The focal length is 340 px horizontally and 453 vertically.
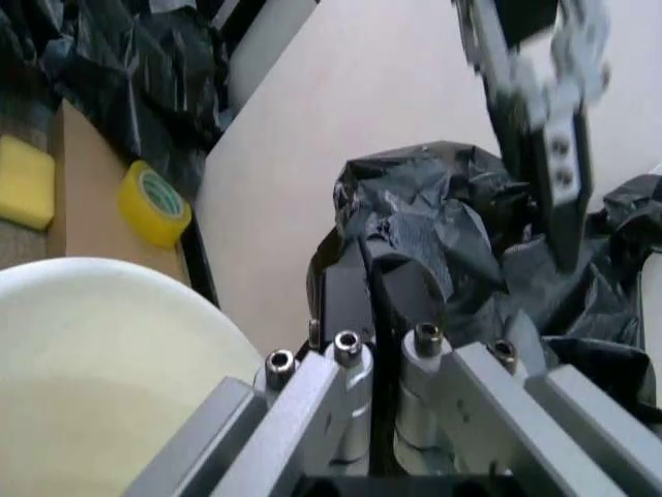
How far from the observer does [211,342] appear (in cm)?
27.5

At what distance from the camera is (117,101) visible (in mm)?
645

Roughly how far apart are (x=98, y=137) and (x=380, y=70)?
0.54 m

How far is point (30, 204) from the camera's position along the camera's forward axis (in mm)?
493

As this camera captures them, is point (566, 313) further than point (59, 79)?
No

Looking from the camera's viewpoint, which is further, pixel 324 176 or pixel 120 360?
pixel 324 176

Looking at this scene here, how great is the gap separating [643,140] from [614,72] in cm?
7.4

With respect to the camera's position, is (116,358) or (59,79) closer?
(116,358)

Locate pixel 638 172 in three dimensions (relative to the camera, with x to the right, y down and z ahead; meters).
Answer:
(0.349, -0.065, 0.372)

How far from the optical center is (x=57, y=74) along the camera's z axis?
60.0 centimetres

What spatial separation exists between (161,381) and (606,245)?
0.42 m

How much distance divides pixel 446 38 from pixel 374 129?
15.1 centimetres

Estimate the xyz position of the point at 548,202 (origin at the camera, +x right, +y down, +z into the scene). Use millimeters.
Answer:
(99, -16, 149)

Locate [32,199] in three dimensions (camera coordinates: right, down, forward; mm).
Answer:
(-444, -57, 499)

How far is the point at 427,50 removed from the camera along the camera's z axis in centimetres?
54.2

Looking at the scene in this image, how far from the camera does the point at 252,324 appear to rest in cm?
62.6

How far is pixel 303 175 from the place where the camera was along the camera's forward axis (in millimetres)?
628

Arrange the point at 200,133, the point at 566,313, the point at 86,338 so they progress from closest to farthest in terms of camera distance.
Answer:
the point at 86,338
the point at 566,313
the point at 200,133

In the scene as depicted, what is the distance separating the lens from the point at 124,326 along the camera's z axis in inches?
9.22

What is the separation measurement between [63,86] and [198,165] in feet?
0.86

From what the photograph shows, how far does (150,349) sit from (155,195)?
0.44m

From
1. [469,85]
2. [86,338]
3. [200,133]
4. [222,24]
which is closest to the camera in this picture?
[86,338]

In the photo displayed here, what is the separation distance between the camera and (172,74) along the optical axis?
765 millimetres
